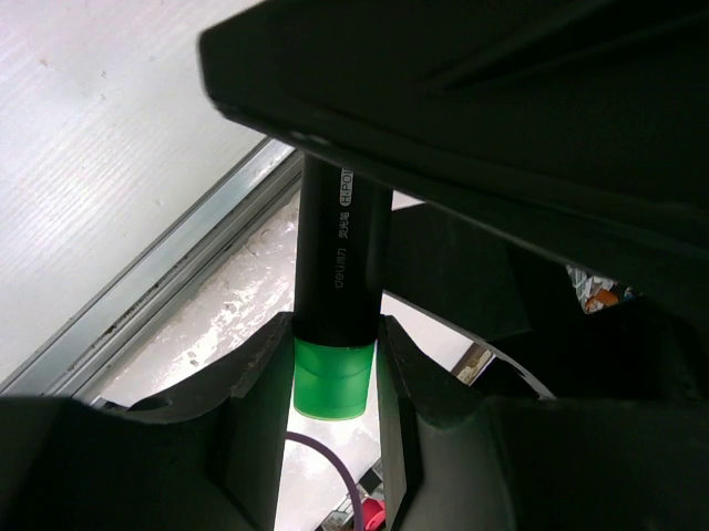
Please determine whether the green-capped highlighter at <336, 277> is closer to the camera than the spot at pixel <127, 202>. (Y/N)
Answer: Y
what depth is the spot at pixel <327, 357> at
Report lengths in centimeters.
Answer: 13.4 cm
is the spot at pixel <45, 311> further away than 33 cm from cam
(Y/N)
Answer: N
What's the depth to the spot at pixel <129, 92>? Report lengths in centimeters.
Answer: 22.4 cm
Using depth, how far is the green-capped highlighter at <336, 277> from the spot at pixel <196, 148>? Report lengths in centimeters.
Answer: 18.2 cm
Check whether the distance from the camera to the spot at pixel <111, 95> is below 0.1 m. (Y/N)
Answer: N
